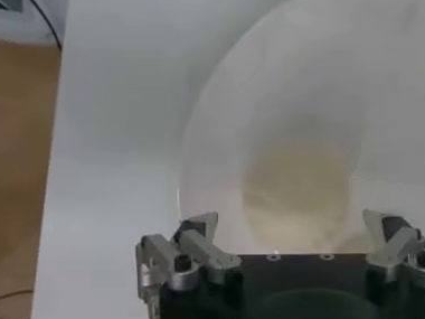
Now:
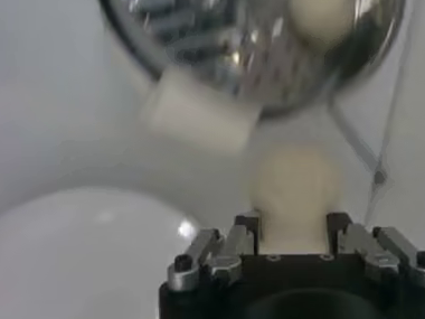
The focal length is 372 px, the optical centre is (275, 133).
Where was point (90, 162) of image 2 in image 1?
out of view
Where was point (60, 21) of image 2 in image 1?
out of view
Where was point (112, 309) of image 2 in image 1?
[411, 167]
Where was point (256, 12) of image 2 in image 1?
out of view
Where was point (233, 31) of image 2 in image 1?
out of view
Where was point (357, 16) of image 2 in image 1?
out of view
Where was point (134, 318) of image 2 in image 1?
out of view
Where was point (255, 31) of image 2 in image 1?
out of view
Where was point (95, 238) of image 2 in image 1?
[373, 70]
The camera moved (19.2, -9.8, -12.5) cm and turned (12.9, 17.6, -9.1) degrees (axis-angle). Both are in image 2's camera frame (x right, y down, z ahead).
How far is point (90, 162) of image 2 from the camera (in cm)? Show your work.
Same point in image 1: out of view, so can't triangulate
Depth by eye ≈ 43.2 cm
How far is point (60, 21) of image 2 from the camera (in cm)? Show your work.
Same point in image 1: out of view, so can't triangulate
Depth by eye ≈ 43.6 cm
